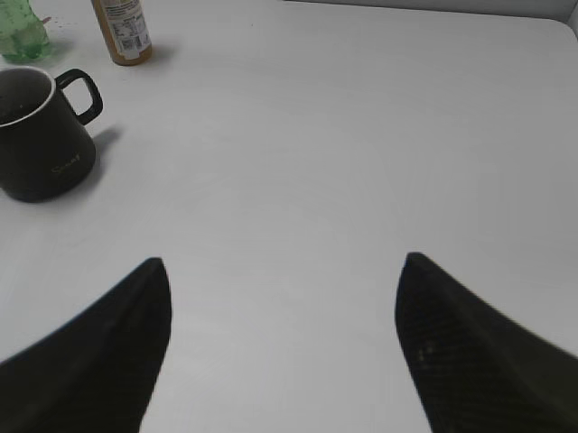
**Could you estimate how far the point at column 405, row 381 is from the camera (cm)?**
30.6 centimetres, roughly.

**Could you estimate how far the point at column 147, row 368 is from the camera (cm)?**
10.3 centimetres, roughly.

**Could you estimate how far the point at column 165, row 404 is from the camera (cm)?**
29.9 centimetres, roughly.

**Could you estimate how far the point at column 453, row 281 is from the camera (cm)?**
10.2 centimetres, roughly.

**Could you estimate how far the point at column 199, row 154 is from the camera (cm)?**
44.4 centimetres, roughly.

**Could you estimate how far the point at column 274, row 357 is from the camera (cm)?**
31.7 centimetres, roughly.

